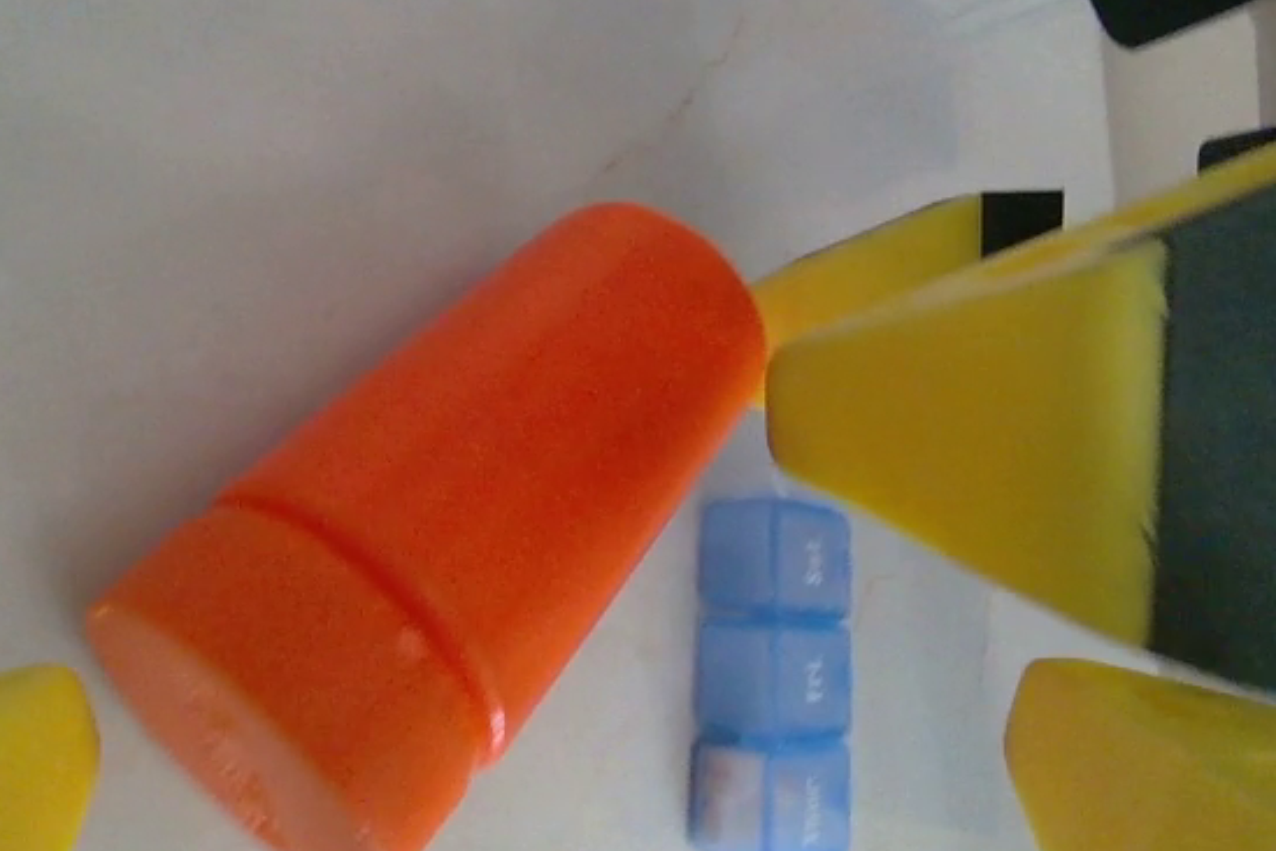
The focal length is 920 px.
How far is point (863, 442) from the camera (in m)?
0.09
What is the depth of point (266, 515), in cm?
11.0
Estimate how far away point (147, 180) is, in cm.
13.8
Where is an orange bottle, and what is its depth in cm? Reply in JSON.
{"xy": [338, 642], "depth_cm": 10.1}
